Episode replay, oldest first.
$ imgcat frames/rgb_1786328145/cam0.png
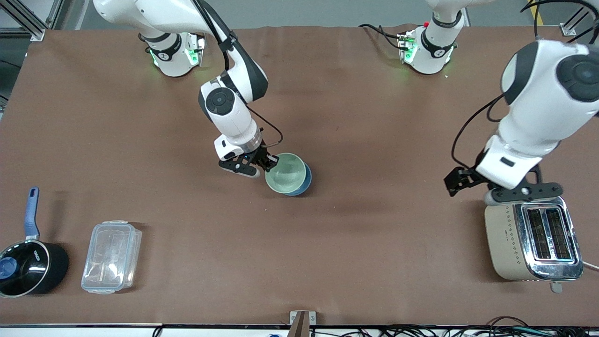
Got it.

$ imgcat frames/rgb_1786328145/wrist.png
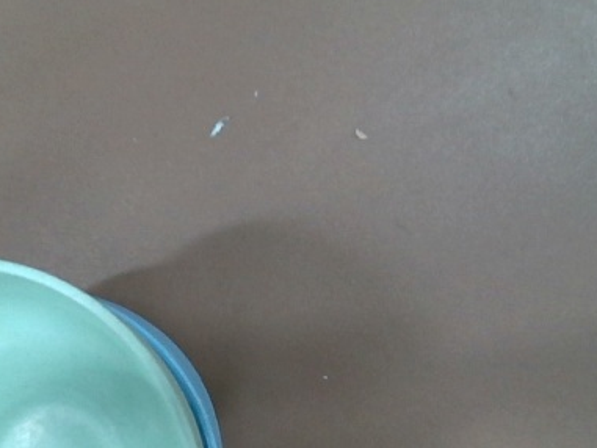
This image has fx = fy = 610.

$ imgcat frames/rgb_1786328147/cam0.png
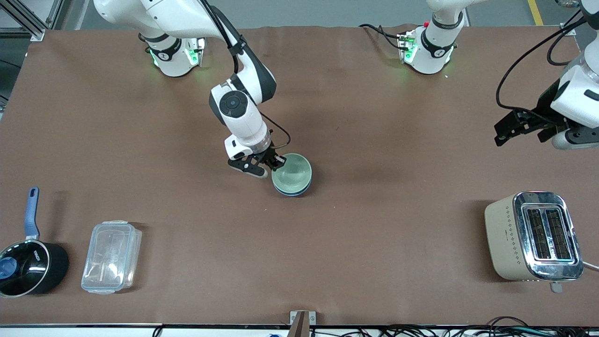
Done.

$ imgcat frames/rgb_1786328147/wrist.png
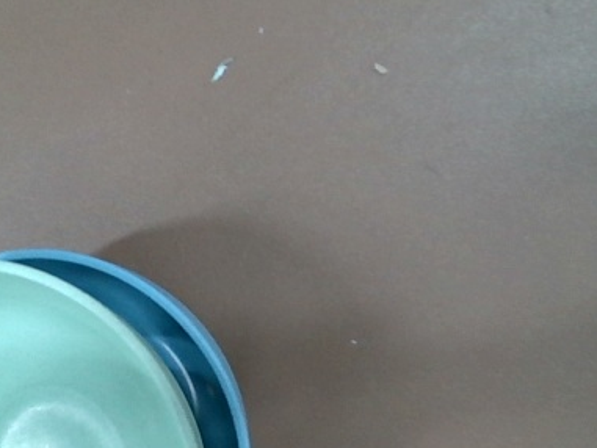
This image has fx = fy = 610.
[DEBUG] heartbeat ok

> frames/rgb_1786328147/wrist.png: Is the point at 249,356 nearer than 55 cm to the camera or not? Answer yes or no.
Yes.
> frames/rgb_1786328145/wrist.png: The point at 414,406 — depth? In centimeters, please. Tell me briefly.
Looks like 24.1 cm.
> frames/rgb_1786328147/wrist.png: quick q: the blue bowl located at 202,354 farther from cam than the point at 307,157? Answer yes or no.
No.
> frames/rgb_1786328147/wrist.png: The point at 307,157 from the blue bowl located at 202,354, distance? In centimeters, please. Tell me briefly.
About 8.3 cm, straight-line.
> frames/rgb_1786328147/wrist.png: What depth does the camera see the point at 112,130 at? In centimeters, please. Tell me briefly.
About 22.8 cm.
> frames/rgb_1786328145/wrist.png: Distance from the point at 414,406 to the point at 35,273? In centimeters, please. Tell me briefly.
Approximately 16.0 cm.
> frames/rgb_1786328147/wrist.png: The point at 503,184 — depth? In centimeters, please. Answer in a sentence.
The camera is 21.9 cm from the point at 503,184.
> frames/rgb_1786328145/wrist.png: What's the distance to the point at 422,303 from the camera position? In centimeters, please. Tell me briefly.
Roughly 24.1 cm.
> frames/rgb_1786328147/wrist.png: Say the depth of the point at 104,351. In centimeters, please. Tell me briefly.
17.7 cm or so.
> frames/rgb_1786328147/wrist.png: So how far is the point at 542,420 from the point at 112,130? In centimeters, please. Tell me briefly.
Close to 19.0 cm.
